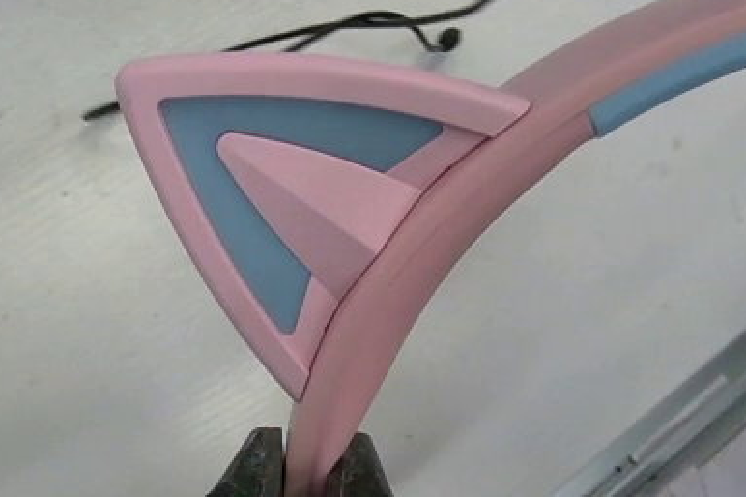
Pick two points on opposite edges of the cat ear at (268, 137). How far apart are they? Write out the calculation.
Real size ≈ 3.7 cm
Endpoints: (168, 58), (391, 234)
Size in pixels = √((391 − 168)² + (234 − 58)²) = 284 px
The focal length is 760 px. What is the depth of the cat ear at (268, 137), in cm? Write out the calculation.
Distance = focal length × real size / size in pixels = 760 × 3.7 / 284 = 9.9 cm
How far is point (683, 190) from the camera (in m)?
0.39
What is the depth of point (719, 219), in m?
0.40
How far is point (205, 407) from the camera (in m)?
0.31
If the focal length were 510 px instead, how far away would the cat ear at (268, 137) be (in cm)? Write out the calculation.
Distance = focal length × real size / size in pixels = 510 × 3.7 / 284 = 6.6 cm
